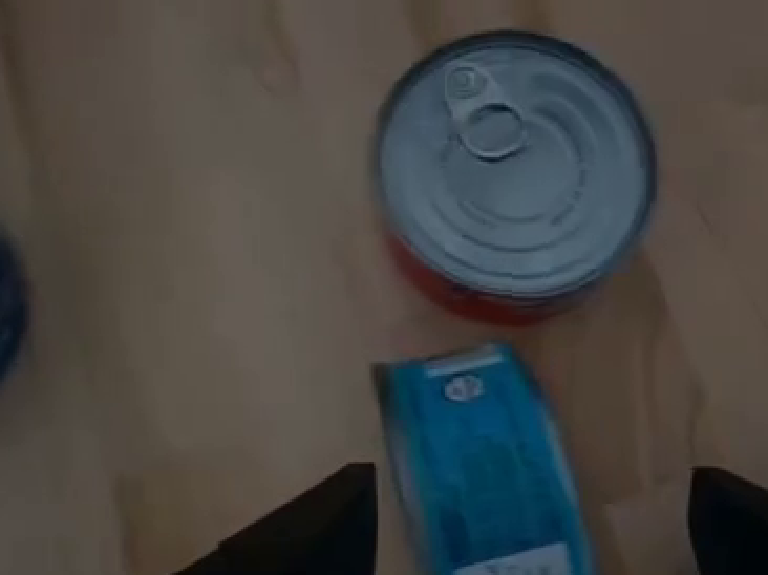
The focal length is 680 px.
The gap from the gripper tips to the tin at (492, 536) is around 2.6 cm.
